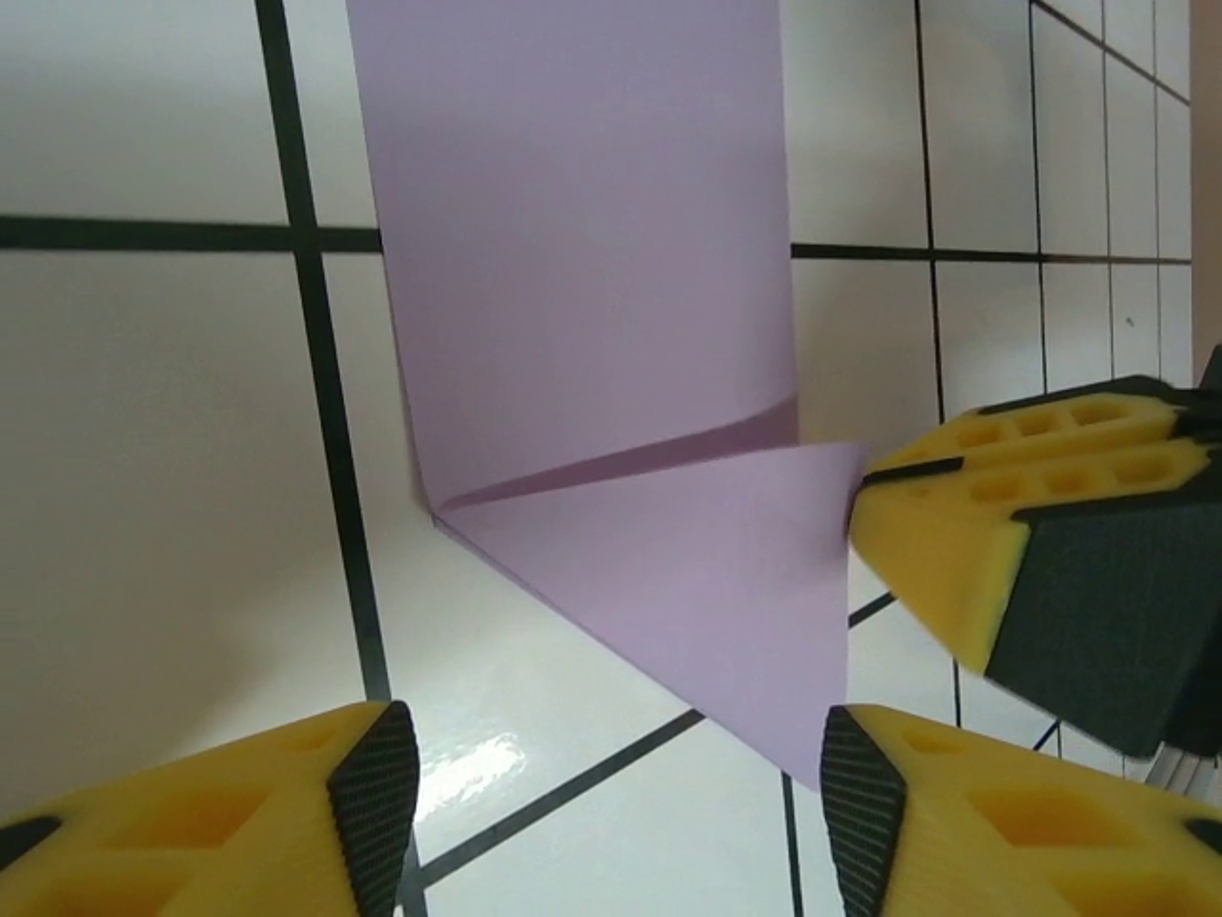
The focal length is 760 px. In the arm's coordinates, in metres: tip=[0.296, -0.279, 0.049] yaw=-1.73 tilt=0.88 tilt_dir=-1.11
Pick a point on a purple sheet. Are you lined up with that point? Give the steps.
Purple sheet: pixel (579, 157)
Going straight down, the gripper lands at: (444, 674)
Gap right in the picture: about 0.027 m
Gap up in the picture: about 0.091 m
Picture right, in the arm's axes = (cos(yaw), sin(yaw)) = (cos(-1.73), sin(-1.73)) = (-0.159, -0.987)
Picture up, in the arm's axes = (-sin(yaw), cos(yaw)) = (0.987, -0.159)
Move = gap right * picture right + gap up * picture up = 0.027 * (-0.159, -0.987) + 0.091 * (0.987, -0.159) = (0.086, -0.041) m
Target = tip + move = (0.296, -0.279) + (0.086, -0.041) = (0.382, -0.320) m
Length of the move = sqrt(0.086^2 + (-0.041)^2) = 0.095 m
Lined up (within 0.02 m)? 0.095 >= 0.02, so no
